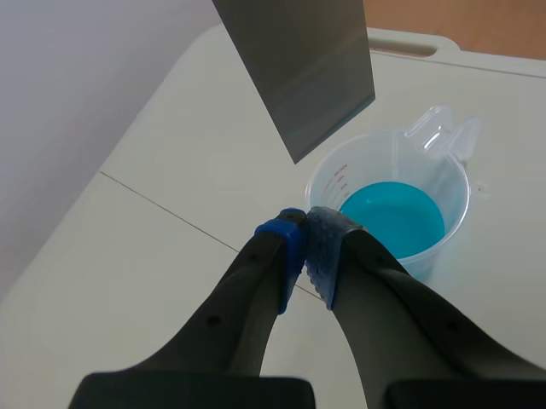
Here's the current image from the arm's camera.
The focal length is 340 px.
[INFO] the spot at (236, 359) vs the spot at (149, 348) closest: The spot at (236, 359).
[INFO] farther object (the blue solution located at (392, 217) | the spot at (436, 117)): The blue solution located at (392, 217).
[INFO] depth margin the spot at (389, 109) over the spot at (499, 232): 7.7 centimeters.
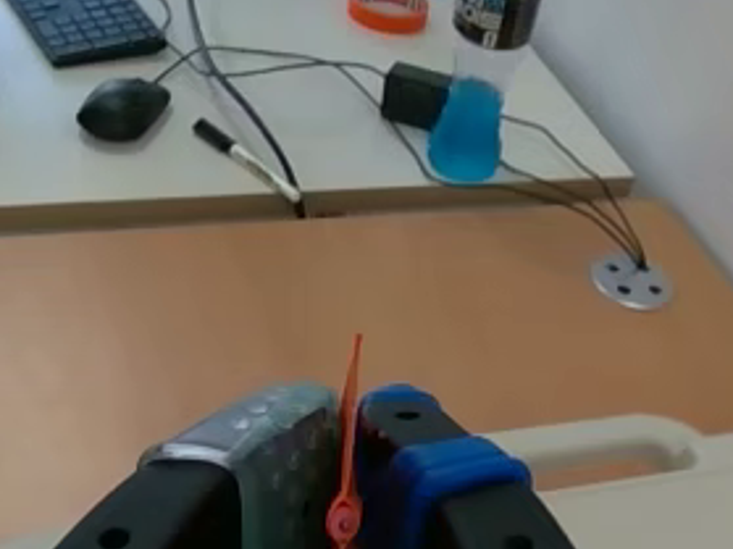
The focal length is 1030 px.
[INFO] the spot at (187, 14) vs the spot at (340, 200) closest: The spot at (340, 200).
[INFO] farther object (the blue flask located at (463, 132) | the spot at (298, 348)): The blue flask located at (463, 132).
[INFO] depth margin the spot at (206, 11) over the spot at (106, 416): 42.6 centimeters.
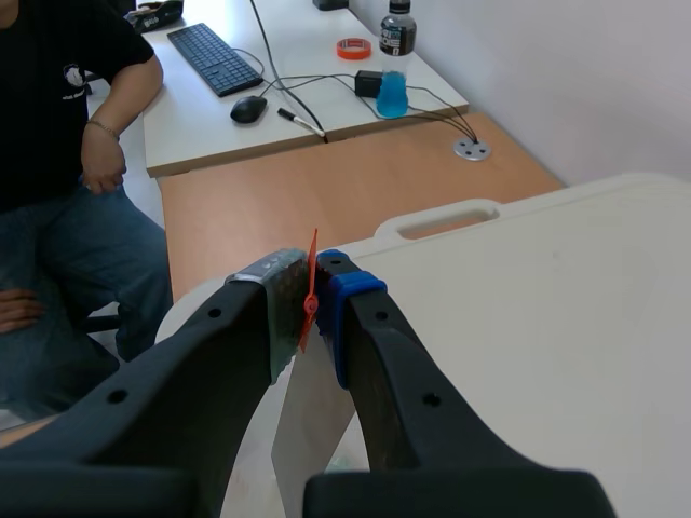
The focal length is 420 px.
[INFO] the spot at (159, 390) vs the thin orange handle located at (311, 303) closest: The spot at (159, 390).
